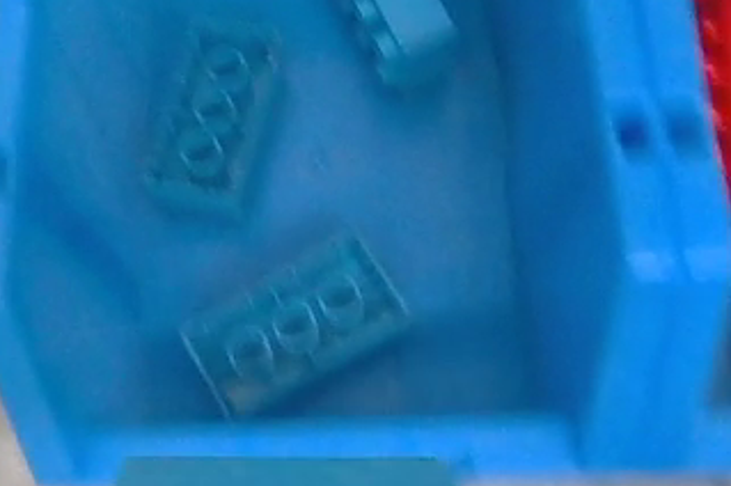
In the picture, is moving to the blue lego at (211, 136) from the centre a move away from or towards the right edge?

away from

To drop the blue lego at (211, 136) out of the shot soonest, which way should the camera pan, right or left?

right

